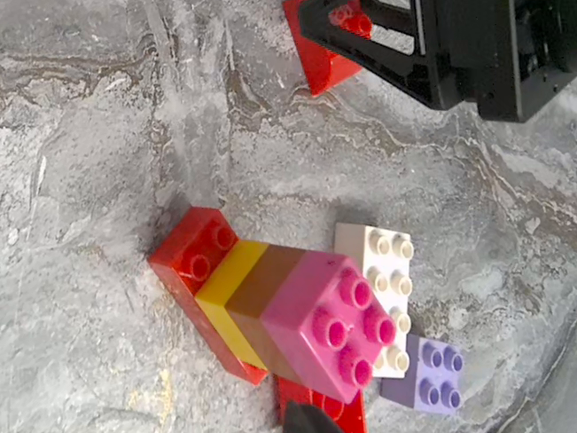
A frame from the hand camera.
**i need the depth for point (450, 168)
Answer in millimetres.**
About 386 millimetres.

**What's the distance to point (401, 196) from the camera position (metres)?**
Somewhere near 0.356 metres.

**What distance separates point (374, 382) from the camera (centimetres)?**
Roughly 34.4 centimetres from the viewpoint.

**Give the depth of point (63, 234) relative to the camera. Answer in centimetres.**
About 22.2 centimetres from the camera.

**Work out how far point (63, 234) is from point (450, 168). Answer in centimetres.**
Straight line: 24.2 centimetres.

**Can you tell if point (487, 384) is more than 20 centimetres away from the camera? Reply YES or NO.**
YES

